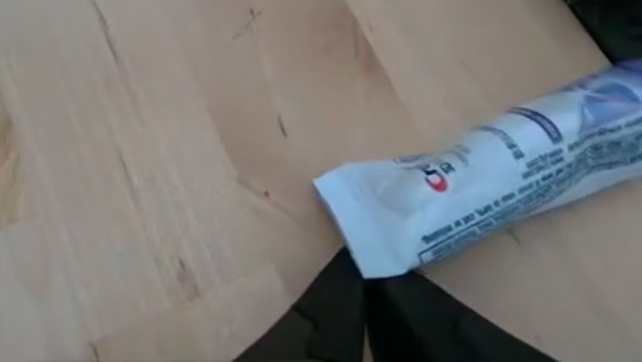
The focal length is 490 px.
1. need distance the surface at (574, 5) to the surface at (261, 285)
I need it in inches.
Approximately 4.3 in
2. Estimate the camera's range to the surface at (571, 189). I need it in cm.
Approximately 9.9 cm
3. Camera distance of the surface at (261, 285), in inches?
Approximately 4.3 in
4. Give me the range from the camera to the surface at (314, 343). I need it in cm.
Approximately 6.4 cm
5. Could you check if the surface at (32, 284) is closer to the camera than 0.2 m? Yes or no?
Yes
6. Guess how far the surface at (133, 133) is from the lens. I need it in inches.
Approximately 4.7 in
